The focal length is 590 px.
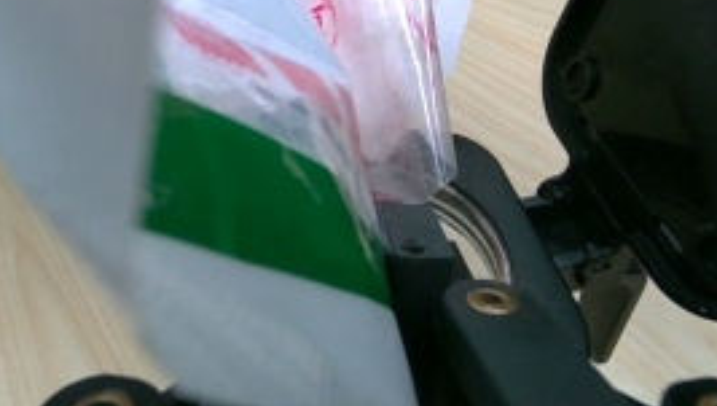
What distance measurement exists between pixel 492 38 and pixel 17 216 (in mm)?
254

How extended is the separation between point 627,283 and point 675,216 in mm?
33

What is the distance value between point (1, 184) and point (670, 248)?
0.846 ft

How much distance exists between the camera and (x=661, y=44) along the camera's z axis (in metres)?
0.111

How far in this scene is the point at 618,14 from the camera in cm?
12.1

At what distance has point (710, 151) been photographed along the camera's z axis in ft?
0.337

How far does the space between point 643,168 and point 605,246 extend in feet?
0.057

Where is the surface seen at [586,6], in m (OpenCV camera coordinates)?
(0.049, -0.043, 0.129)

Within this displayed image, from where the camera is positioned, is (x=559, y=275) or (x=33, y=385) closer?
(x=559, y=275)

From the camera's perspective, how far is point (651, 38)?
11.4cm

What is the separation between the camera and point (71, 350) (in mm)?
197

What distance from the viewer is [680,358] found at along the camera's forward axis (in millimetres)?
201

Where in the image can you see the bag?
(339,12)

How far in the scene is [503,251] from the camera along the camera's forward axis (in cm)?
11.8

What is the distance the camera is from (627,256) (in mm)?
122

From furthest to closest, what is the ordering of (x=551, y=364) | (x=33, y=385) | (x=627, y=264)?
(x=33, y=385) → (x=627, y=264) → (x=551, y=364)

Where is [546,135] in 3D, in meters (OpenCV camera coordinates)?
(0.085, -0.031, 0.272)

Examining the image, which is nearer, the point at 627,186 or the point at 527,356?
the point at 527,356
